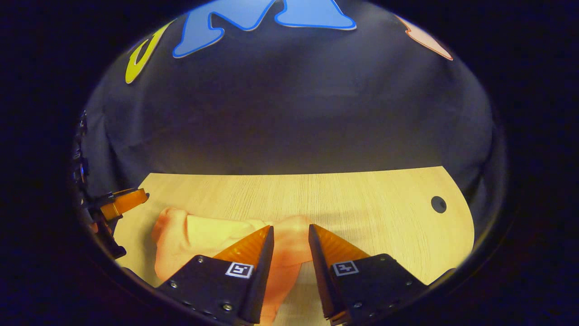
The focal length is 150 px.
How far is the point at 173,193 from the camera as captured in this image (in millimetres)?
309

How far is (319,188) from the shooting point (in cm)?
29.6

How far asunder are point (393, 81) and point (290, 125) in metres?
0.228

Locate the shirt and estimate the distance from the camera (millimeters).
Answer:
(212, 235), 205 millimeters

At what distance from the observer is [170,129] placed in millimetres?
274

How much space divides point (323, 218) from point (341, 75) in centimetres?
27.9

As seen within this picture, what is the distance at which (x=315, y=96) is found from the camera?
0.220 m

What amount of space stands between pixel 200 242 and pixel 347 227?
25.7 cm

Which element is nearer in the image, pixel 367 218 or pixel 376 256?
pixel 376 256

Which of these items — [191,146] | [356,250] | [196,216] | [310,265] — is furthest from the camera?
[191,146]

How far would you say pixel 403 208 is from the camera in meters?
0.203

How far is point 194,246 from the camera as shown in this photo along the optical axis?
0.178 m

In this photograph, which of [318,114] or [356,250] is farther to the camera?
[318,114]

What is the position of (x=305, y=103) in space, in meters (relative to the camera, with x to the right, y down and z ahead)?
(0.027, -0.124, 0.231)

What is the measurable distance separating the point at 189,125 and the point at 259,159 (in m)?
0.198

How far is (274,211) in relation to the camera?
0.842ft

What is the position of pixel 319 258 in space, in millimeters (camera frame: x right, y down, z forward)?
(21, 75, 84)

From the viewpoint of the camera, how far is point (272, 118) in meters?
0.255
